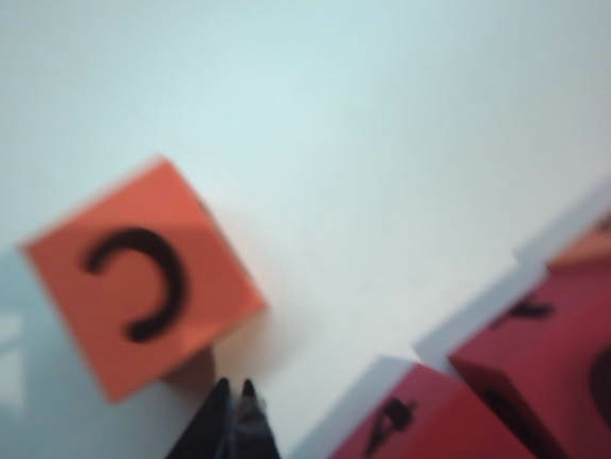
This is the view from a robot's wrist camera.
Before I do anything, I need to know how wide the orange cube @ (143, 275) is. 4.8 centimeters
